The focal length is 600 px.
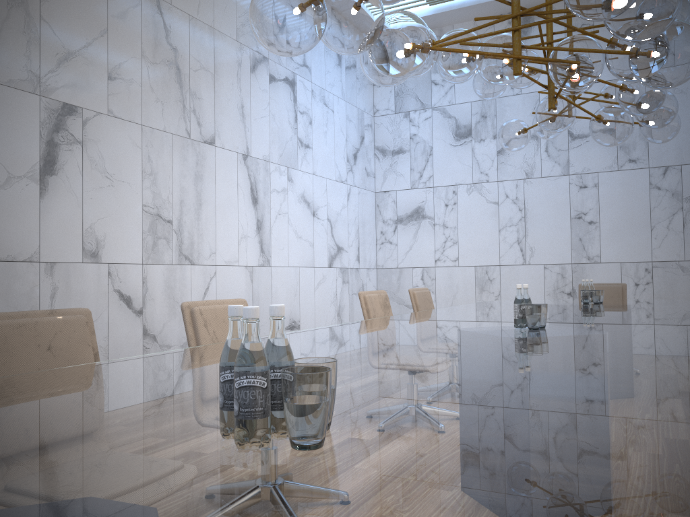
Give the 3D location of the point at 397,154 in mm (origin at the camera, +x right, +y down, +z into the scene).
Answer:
(841, -1677, 9624)

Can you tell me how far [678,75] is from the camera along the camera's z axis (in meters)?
2.45

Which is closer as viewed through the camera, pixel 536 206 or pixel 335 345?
pixel 335 345

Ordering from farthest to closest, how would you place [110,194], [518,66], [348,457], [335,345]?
[110,194], [518,66], [335,345], [348,457]

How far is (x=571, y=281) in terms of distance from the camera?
27.4ft

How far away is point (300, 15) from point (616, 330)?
1.93 m

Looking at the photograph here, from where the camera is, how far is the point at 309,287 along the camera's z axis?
7.86m

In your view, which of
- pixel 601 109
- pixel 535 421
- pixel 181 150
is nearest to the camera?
pixel 535 421

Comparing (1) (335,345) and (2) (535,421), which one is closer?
(2) (535,421)

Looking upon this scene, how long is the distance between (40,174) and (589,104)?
276 inches

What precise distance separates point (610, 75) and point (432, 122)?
2.59m

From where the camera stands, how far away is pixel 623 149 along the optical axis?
809 centimetres

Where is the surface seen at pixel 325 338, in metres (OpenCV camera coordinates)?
(-0.08, 0.34, 2.57)

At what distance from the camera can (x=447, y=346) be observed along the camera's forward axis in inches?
86.4

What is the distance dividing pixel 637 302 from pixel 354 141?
504 centimetres

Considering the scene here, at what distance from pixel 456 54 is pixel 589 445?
118 inches

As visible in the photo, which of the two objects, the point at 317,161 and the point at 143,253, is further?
the point at 317,161

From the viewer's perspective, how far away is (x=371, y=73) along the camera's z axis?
2947 mm

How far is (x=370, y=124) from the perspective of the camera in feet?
31.8

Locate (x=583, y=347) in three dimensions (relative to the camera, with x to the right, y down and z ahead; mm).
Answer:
(835, 312, 2088)

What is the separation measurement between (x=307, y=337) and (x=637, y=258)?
6743 mm

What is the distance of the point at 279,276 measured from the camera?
7.23m

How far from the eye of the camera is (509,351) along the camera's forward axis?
203 cm
